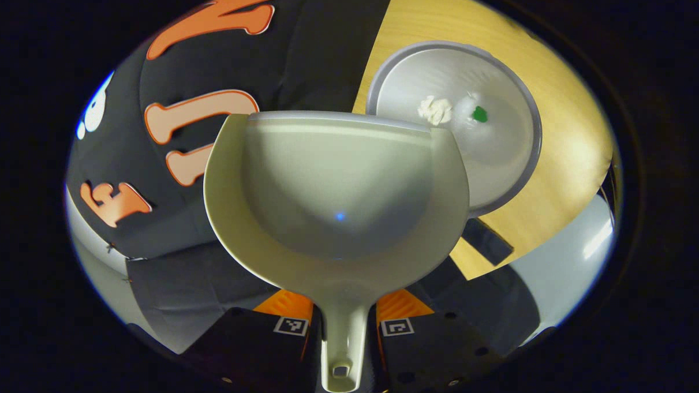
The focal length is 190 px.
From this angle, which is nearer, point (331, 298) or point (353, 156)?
point (331, 298)

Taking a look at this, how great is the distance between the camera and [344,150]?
139 mm

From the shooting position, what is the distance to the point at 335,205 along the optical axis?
142 mm

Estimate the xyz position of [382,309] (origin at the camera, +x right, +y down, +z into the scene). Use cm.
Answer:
(1.9, 7.0, 8.3)

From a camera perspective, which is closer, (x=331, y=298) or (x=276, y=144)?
(x=331, y=298)

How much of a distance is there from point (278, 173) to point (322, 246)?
0.072m

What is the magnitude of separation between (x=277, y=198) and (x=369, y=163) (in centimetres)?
7.9

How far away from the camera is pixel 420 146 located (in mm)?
148

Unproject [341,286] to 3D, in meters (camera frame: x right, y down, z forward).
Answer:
(-0.004, 0.064, 0.104)

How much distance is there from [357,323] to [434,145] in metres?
0.169

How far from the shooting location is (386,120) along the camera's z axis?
140 mm

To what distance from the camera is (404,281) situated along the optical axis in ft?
0.332

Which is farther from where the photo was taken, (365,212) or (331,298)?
(365,212)

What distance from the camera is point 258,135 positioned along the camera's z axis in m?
0.129

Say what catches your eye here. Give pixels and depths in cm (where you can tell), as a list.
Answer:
- desktop (573, 128)
- dustpan (336, 197): 14.2 cm
- garbage bin (510, 139)

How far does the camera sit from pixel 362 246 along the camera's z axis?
0.455 ft

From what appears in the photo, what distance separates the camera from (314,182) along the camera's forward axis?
0.139m

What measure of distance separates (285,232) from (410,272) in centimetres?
9.7
